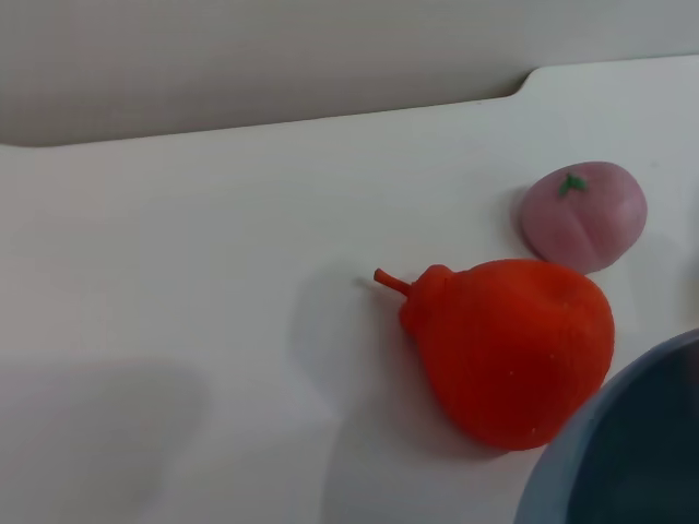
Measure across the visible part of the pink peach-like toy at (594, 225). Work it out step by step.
Actual size ≈ 6.0 cm
Edge pixels: (545, 176), (622, 253)
Size in the image = √((622 - 545)² + (253 - 176)²) = 109 px
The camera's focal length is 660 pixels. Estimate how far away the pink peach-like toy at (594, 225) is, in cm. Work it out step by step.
Depth = focal length × actual size / size in the image = 660 × 6.0 / 109 = 36.3 cm
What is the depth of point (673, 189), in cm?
46.5
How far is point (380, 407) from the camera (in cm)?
28.5
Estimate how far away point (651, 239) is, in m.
0.423
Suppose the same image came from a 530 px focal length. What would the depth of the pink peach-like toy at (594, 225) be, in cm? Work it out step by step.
Depth = focal length × actual size / size in the image = 530 × 6.0 / 109 = 29.2 cm
